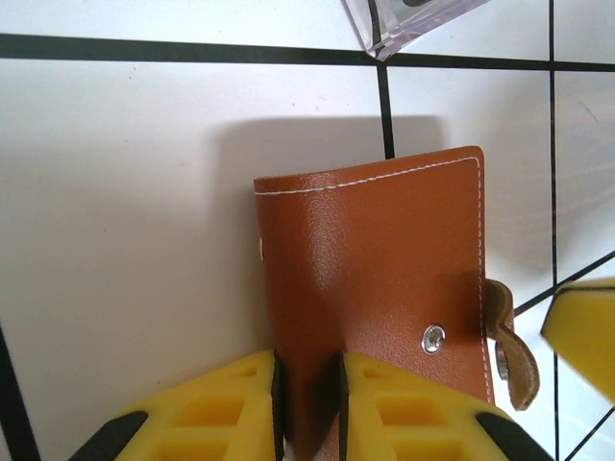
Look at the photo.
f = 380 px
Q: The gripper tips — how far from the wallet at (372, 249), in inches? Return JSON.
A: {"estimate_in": 1.3}
